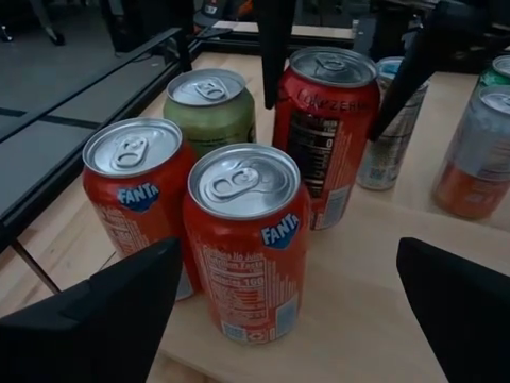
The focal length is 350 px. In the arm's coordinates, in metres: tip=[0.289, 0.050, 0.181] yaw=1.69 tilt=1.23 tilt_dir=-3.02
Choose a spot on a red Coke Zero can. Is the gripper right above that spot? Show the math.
Red Coke Zero can: pixel (329, 128)
Going straight down, the gripper lands: below the picture
Offset right in the picture ≈ 0.031 m
Offset up in the picture ≈ 0.113 m
Picture right, in the arm's axes = (cos(yaw), sin(yaw)) = (cos(1.69), sin(1.69)) = (-0.119, 0.993)
Picture up, in the arm's axes = (-sin(yaw), cos(yaw)) = (-0.993, -0.119)
Move = offset right × picture right + offset up × picture up = 0.031 × (-0.119, 0.993) + 0.113 × (-0.993, -0.119) = (-0.116, 0.017) m
Target = tip + move = (0.289, 0.050) + (-0.116, 0.017) = (0.173, 0.067) m
Length of the move = √((-0.116)² + 0.017²) = 0.117 m
Lined up (within 0.02 m)? 0.117 ≥ 0.02, so no
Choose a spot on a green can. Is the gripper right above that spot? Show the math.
Green can: pixel (209, 106)
Going straight down, the gripper lands: below the picture
Offset right in the picture ≈ -0.045 m
Offset up in the picture ≈ 0.136 m
Picture right, in the arm's axes = (cos(yaw), sin(yaw)) = (cos(1.69), sin(1.69)) = (-0.119, 0.993)
Picture up, in the arm's axes = (-sin(yaw), cos(yaw)) = (-0.993, -0.119)
Move = offset right × picture right + offset up × picture up = -0.045 × (-0.119, 0.993) + 0.136 × (-0.993, -0.119) = (-0.130, -0.061) m
Target = tip + move = (0.289, 0.050) + (-0.130, -0.061) = (0.159, -0.011) m
Length of the move = √((-0.130)² + (-0.061)²) = 0.144 m
Lined up (within 0.02 m)? 0.144 ≥ 0.02, so no
